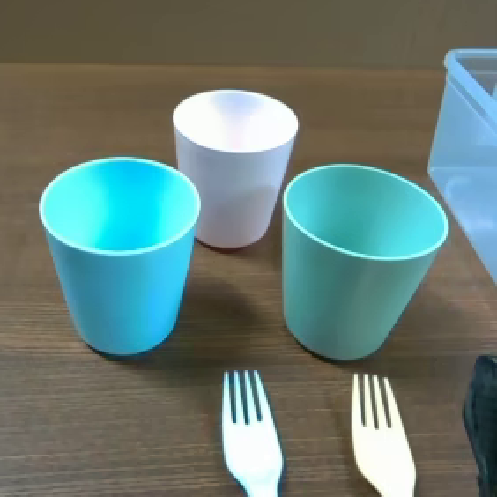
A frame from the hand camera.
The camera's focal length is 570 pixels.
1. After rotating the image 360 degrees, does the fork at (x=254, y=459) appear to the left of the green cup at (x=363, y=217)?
yes
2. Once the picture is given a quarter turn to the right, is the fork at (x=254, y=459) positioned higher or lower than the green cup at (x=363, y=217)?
higher
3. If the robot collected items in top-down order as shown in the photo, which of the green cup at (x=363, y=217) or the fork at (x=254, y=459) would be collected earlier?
the green cup
